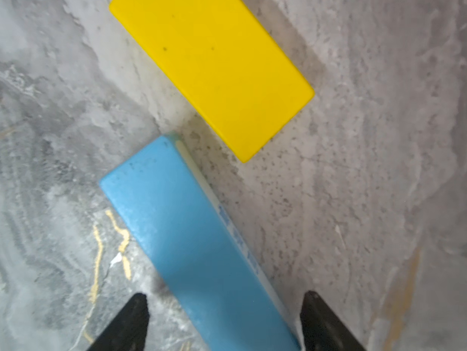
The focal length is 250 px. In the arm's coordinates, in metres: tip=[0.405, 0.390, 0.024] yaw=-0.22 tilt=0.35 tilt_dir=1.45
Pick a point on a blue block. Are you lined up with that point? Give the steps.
Blue block: pixel (160, 193)
Going straight down, the gripper lands at: (228, 308)
Offset right in the image ≈ -0.023 m
Offset up in the image ≈ 0.043 m
Image right, in the arm's axes = (cos(yaw), sin(yaw)) = (cos(-0.22), sin(-0.22)) = (0.976, -0.218)
Image up, in the arm's axes = (-sin(yaw), cos(yaw)) = (0.218, 0.976)
Move = offset right · image right + offset up · image up = -0.023 · (0.976, -0.218) + 0.043 · (0.218, 0.976) = (-0.013, 0.047) m
Target = tip + move = (0.405, 0.390) + (-0.013, 0.047) = (0.392, 0.437) m
Length of the move = √((-0.013)² + 0.047²) = 0.049 m
Lined up (within 0.02 m)? 0.049 ≥ 0.02, so no
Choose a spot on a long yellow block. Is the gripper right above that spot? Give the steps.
Long yellow block: pixel (177, 6)
Going straight down, the gripper lands at: (228, 308)
Offset right in the image ≈ -0.015 m
Offset up in the image ≈ 0.096 m
Image right, in the arm's axes = (cos(yaw), sin(yaw)) = (cos(-0.22), sin(-0.22)) = (0.976, -0.218)
Image up, in the arm's axes = (-sin(yaw), cos(yaw)) = (0.218, 0.976)
Move = offset right · image right + offset up · image up = -0.015 · (0.976, -0.218) + 0.096 · (0.218, 0.976) = (0.006, 0.097) m
Target = tip + move = (0.405, 0.390) + (0.006, 0.097) = (0.411, 0.487) m
Length of the move = √(0.006² + 0.097²) = 0.097 m
Lined up (within 0.02 m)? 0.097 ≥ 0.02, so no
